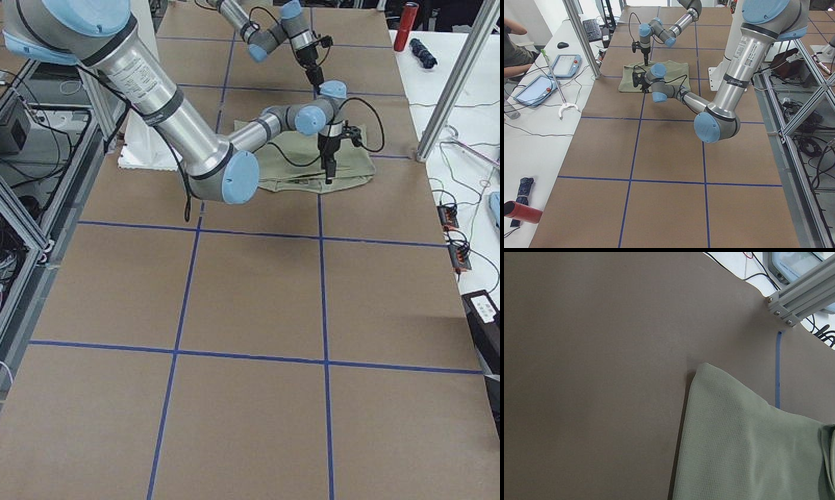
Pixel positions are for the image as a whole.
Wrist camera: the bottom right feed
Is the shirt at <756, 456> farther from the camera than the aluminium frame post at <816, 284>, or is it the other way around?
Options: the aluminium frame post | the shirt
-> the aluminium frame post
Could you estimate how far point <508, 464> is from the camera?
Options: 0.487 meters | 0.321 meters | 0.738 meters | 0.212 meters
-> 0.212 meters
Compute the depth of point <625, 412> in camera coordinates.
Options: 0.276 meters | 0.135 meters | 0.565 meters | 0.066 meters
-> 0.276 meters
Of point <537, 345> and point <736, 268>, which is a longer way from the camera?
Options: point <537, 345> | point <736, 268>
-> point <736, 268>
Depth to point <745, 290>, please.
Options: 0.464 meters | 0.774 meters
-> 0.464 meters
